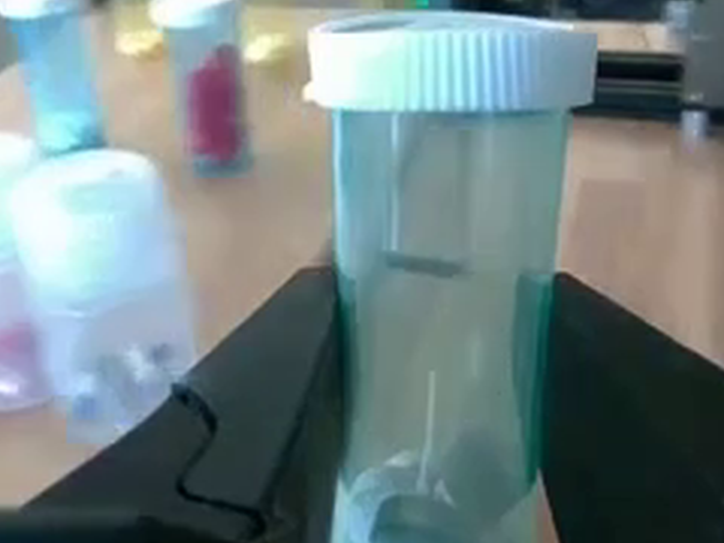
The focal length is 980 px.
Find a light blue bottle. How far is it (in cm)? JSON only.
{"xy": [37, 4], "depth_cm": 33.4}
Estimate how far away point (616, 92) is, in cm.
67.0
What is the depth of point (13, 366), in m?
0.24
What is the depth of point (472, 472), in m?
0.10
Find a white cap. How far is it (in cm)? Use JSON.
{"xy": [393, 61], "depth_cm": 8.6}
